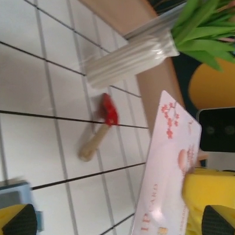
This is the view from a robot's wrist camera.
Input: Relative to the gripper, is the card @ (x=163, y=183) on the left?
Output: no
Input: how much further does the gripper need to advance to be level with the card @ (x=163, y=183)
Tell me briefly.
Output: Along the gripper's pointing direction, the card @ (x=163, y=183) lies ahead of the fingertips by 2.9 centimetres.
